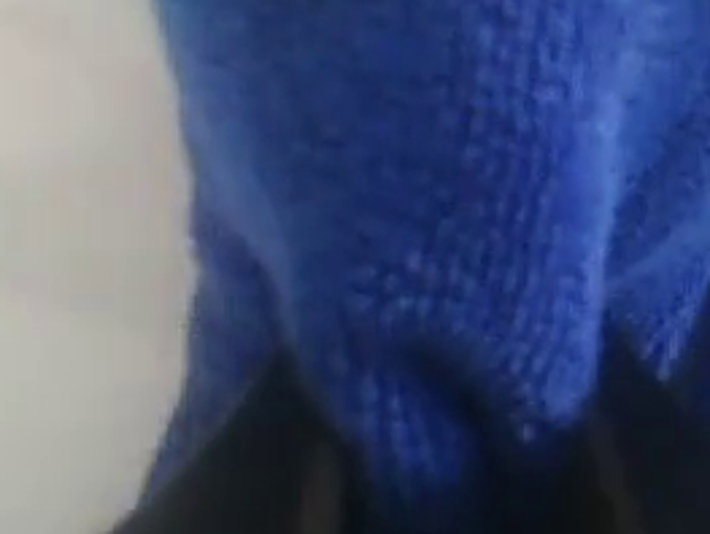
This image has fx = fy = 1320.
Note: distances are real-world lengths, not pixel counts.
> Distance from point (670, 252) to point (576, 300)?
1.3 cm.
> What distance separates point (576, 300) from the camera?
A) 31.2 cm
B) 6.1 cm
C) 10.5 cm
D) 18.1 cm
C
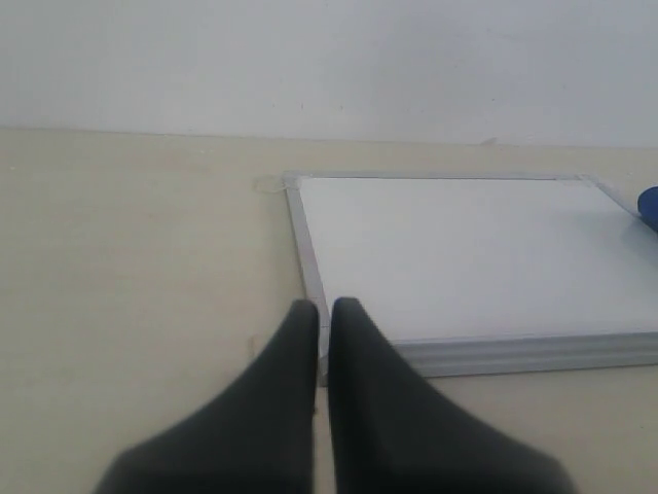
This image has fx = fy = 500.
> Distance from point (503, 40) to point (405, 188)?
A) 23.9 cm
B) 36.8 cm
A
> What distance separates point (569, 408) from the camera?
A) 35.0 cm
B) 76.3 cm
A
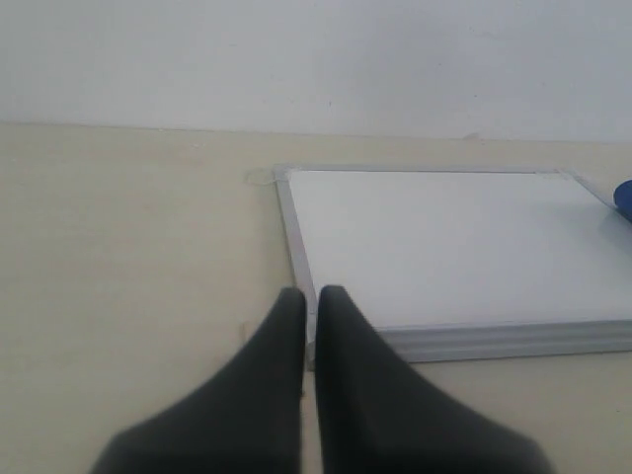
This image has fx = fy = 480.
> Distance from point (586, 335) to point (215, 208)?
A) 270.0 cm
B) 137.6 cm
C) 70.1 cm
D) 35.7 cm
D
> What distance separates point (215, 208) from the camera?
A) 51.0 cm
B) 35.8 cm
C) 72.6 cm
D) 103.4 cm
A
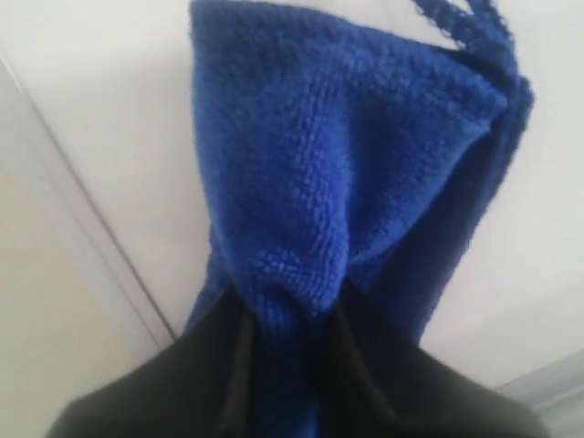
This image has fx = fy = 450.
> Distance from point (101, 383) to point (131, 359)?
1.4 cm.
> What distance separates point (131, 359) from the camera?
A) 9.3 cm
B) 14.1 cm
B
